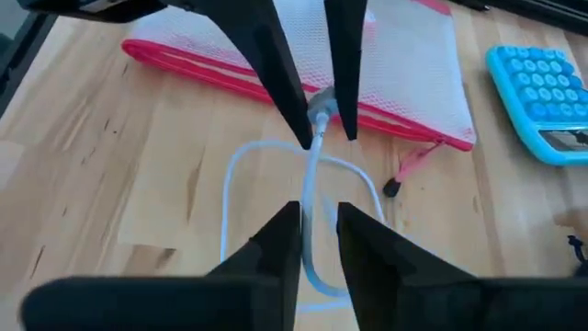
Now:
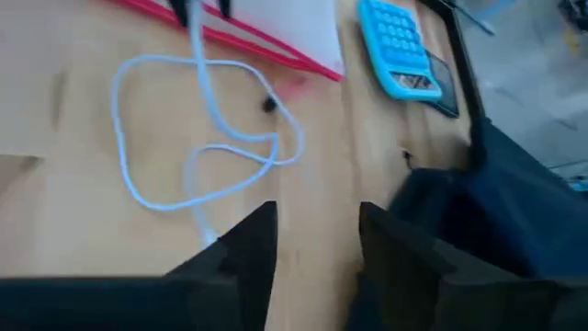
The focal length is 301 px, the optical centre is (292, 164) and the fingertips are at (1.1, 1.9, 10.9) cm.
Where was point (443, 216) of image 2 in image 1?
out of view
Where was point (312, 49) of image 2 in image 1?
[436, 118]
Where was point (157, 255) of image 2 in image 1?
out of view
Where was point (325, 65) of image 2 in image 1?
[452, 135]
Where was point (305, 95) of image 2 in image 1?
[429, 167]
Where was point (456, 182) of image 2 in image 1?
out of view
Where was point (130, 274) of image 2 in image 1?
out of view
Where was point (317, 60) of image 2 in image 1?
[441, 130]
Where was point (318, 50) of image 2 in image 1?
[441, 119]
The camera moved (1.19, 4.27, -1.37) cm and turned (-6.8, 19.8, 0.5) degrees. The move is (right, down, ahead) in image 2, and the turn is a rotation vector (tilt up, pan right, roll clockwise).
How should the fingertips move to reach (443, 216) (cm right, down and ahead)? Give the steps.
Match in image 1: out of view, so can't triangulate
Depth by eye ~ 32.2 cm
Right of the camera ~ 16.3 cm
Down from the camera ~ 5.6 cm
Offset = (right, down, depth) - fingertips = (16.3, 5.6, 32.2) - (1.1, 1.9, 10.9) = (15.2, 3.7, 21.3) cm
Between the fingers? no
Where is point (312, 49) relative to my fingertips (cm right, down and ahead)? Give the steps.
Match in image 1: (436, 118)
Lens distortion: small
Without the rotation = (436, 118) rotated by (6.8, -19.8, -0.5) degrees = (324, 86)
Disparity in y = 86 - 49 = 37 px
Pixels from centre = 86 - 164 = -78 px
Depth = (focal length * move down - pixels from centre * move ahead) / disparity = (301 * 4.27 - (-78) * (-1.37)) / 37 = (1285.27 - 106.86) / 37 = 1178.41 / 37 = 31.8 cm
Right of the camera = (x - centre x) * depth / focal length = (312 - 292) * 31.8 / 301 = 2.1 cm
Down from the camera = (y - centre y) * depth / focal length = (49 - 164) * 31.8 / 301 = -12.1 cm
Offset = (right, down, depth) - fingertips = (2.1, -12.1, 31.8) - (1.1, 1.9, 10.9) = (1.0, -14.0, 20.9) cm
Between the fingers? no
